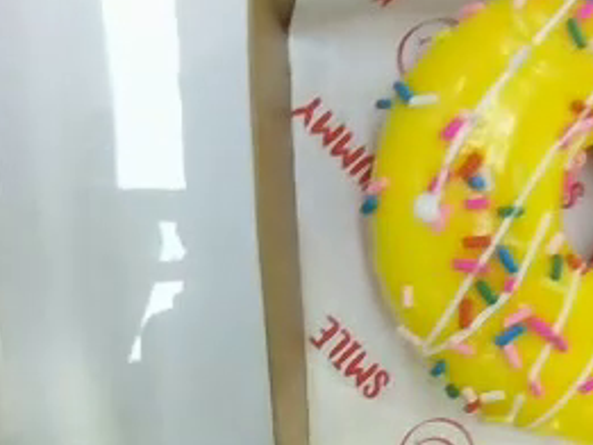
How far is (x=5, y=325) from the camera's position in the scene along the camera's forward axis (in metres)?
0.16

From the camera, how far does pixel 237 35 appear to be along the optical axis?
0.547 feet

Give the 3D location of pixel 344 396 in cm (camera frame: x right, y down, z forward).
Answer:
(1.0, 3.6, 16.9)

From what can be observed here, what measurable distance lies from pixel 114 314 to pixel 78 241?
0.02 m

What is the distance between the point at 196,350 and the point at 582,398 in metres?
0.08

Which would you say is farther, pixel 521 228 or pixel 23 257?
pixel 23 257

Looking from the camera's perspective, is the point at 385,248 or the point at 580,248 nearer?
the point at 385,248

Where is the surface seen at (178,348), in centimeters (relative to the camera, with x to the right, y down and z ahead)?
(-2.4, 2.6, 16.6)

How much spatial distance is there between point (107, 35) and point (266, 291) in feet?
0.20

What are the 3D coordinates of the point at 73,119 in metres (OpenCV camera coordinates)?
(-0.045, -0.022, 0.163)

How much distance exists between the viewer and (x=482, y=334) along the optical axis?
0.471 feet

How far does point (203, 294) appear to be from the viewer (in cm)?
16.7

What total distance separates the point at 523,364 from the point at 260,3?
82mm

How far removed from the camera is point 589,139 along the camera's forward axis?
14.6 centimetres

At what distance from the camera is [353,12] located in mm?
166

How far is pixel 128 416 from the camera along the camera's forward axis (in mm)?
165

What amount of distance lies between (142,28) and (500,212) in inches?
3.19

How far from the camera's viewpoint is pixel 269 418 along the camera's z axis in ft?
0.55

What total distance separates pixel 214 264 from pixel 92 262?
0.082 ft

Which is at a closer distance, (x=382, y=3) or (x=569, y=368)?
(x=569, y=368)

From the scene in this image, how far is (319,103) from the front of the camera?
166mm
